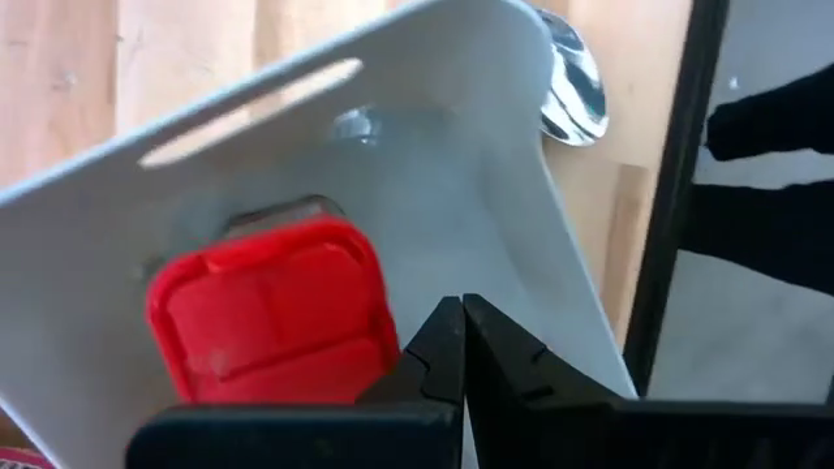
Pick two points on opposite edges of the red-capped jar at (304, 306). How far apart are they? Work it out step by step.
Actual span ~ 4.7 cm
Endpoints: (157, 345), (384, 285)
Span in the image = sqrt((384 - 157)**2 + (345 - 285)**2) = 235 px
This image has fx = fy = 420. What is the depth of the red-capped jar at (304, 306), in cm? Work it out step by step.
Depth = focal length * actual span / span in the image = 420 * 4.7 / 235 = 8.4 cm
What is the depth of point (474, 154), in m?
0.178
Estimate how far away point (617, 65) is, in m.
0.189
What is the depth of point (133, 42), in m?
0.145
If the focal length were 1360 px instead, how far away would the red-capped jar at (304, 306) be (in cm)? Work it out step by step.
Depth = focal length * actual span / span in the image = 1360 * 4.7 / 235 = 27.2 cm
